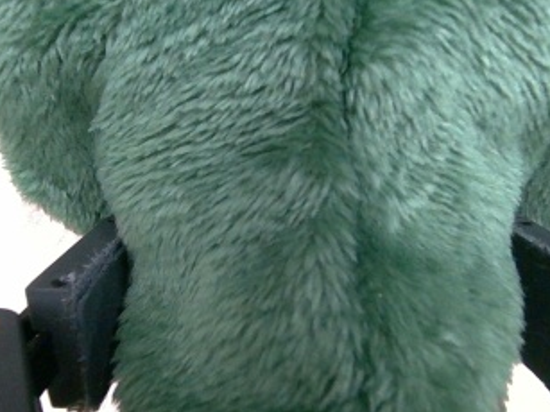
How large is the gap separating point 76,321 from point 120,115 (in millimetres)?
38

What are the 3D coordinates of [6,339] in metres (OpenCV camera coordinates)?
(-0.042, 0.021, 0.060)

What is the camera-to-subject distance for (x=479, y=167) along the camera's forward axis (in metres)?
0.07

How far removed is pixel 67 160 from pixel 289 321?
0.06 meters

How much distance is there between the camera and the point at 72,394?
0.07 m

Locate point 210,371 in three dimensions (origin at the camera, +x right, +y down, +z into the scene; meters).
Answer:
(-0.011, 0.029, 0.069)

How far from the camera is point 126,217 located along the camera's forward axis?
7.7 cm

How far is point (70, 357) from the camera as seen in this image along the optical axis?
0.07m

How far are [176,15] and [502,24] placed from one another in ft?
0.19

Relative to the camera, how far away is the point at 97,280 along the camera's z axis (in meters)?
0.07

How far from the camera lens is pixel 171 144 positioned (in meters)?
0.07

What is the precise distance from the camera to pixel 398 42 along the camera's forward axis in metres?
0.07

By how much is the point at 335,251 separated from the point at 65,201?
65mm

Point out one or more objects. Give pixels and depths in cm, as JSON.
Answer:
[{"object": "plush toy", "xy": [319, 169], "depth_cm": 6.7}]

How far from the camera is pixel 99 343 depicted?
0.07 meters
